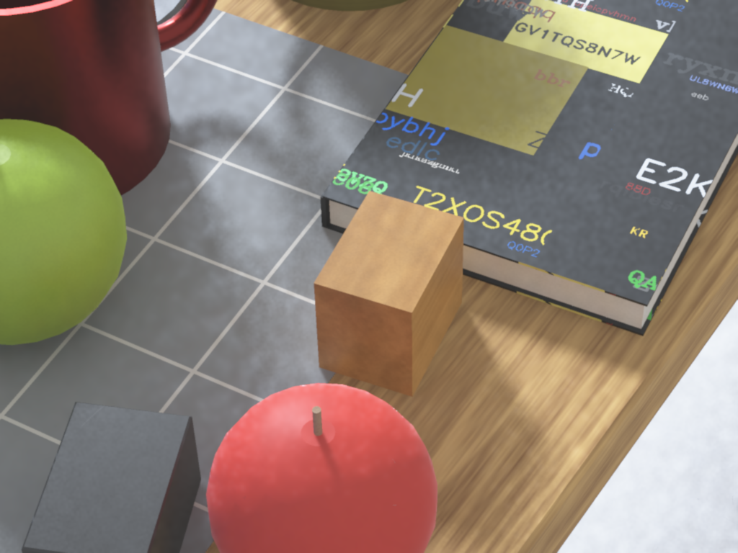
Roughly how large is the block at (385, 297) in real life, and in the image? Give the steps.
Physical size ≈ 6.1 cm
Edge pixels: (360, 379), (415, 203)
Size in pixels = sqrt((415 - 360)^2 + (379 - 203)^2) = 184 px
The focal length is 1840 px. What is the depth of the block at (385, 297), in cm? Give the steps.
Distance from the camera = focal length * physical size / size in pixels = 1840 * 6.1 / 184 = 61.0 cm
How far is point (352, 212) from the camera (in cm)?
64.7
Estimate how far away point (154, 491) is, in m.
0.538
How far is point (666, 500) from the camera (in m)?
1.421
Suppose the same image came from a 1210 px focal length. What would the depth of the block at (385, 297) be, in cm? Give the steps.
Distance from the camera = focal length * physical size / size in pixels = 1210 * 6.1 / 184 = 40.1 cm
